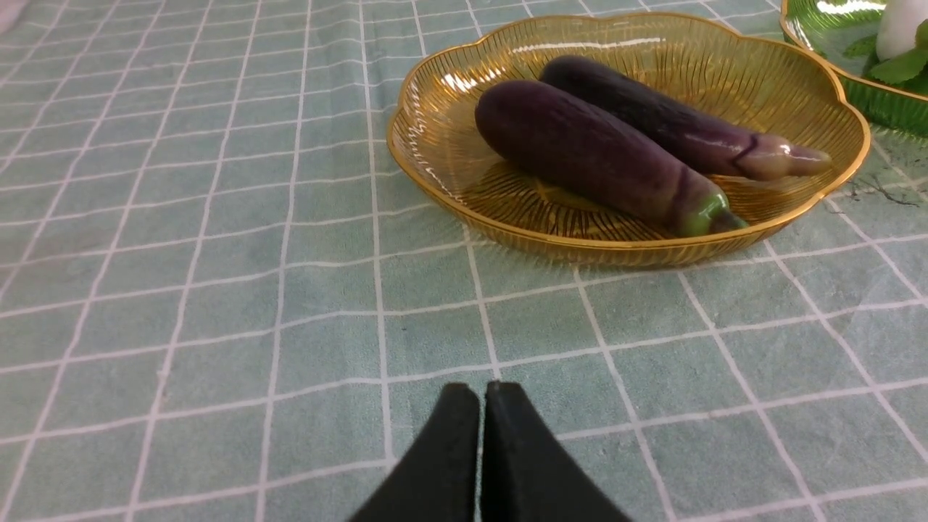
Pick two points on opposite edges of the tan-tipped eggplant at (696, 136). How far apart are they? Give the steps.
Real size ≈ 15.2 cm
Opposite edges: (540, 74), (796, 176)
Size in pixels = √((796 - 540)² + (176 - 74)²) = 276 px
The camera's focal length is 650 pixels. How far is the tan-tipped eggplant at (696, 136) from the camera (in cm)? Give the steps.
Depth = focal length · real size / size in pixels = 650 · 15.2 / 276 = 35.8 cm
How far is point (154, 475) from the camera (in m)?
0.25
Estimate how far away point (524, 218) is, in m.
0.35
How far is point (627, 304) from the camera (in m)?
0.30
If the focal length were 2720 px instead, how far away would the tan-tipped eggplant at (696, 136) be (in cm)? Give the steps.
Depth = focal length · real size / size in pixels = 2720 · 15.2 / 276 = 149.8 cm
